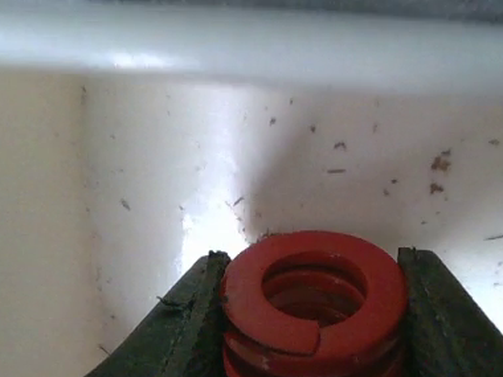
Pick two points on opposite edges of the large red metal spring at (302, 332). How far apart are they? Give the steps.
Actual size ≈ 2.6 cm
Edge pixels: (227, 332), (400, 332)
Size in pixels = 400 − 227 = 173 px
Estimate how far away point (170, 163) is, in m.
0.103
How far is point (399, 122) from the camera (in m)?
0.096
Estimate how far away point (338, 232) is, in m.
0.103
